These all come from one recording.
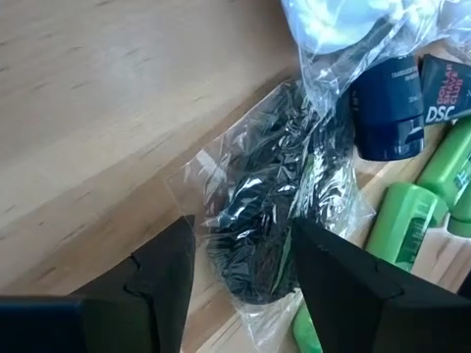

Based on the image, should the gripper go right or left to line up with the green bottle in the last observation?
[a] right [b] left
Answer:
a
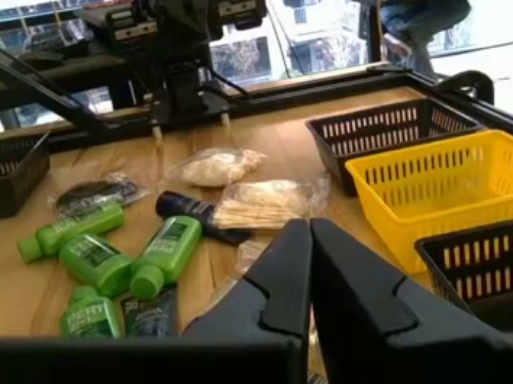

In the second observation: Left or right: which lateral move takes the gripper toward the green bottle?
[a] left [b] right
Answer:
a
